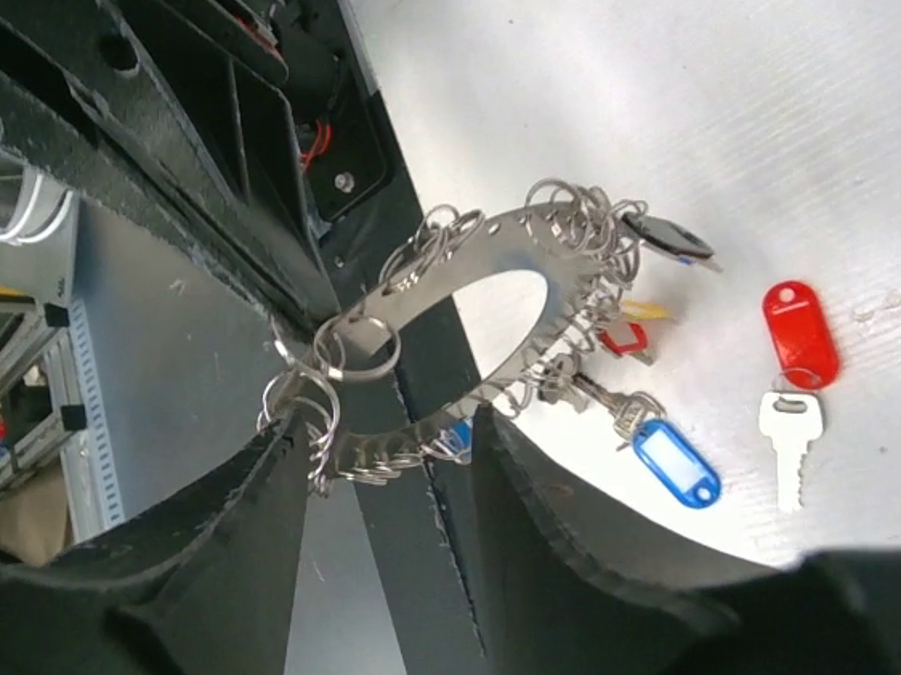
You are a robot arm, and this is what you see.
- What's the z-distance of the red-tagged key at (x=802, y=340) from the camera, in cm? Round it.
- About 30cm.
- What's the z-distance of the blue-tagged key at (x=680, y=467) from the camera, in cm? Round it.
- About 34cm.
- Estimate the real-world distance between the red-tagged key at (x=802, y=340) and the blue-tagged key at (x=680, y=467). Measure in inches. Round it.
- About 3in.
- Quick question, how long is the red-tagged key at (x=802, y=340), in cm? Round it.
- About 5cm.
